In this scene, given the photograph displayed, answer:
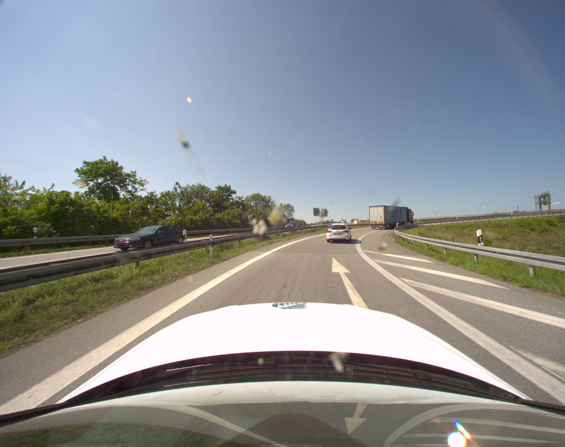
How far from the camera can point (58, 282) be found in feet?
16.2

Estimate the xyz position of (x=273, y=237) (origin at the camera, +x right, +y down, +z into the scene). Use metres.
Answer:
(-1.28, 1.41, 19.96)

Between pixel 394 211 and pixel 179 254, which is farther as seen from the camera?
pixel 394 211

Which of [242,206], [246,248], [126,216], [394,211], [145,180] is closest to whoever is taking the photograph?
[246,248]

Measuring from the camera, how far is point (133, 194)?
1005 inches

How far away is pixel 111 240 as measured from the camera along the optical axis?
17.1 meters

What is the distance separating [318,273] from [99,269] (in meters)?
5.63

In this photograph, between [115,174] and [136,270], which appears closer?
[136,270]

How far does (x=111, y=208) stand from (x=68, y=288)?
711 inches

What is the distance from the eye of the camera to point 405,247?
1317cm

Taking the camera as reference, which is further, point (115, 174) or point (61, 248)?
point (115, 174)

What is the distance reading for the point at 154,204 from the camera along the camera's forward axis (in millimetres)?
30589

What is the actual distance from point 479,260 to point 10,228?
904 inches

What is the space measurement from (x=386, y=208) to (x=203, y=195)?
32267 millimetres

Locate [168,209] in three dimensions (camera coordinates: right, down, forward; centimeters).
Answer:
(-1499, -163, 2689)

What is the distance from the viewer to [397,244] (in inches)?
590

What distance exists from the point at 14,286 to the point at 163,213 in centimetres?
2529

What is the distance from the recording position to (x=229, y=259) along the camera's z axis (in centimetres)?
881

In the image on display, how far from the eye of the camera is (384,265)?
25.3ft

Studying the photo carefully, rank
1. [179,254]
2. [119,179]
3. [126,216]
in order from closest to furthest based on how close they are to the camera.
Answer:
1. [179,254]
2. [126,216]
3. [119,179]

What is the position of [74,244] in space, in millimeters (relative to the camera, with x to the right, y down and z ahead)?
(-14832, 1535, 14806)

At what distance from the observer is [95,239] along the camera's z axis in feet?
46.6

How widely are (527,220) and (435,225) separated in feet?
79.5
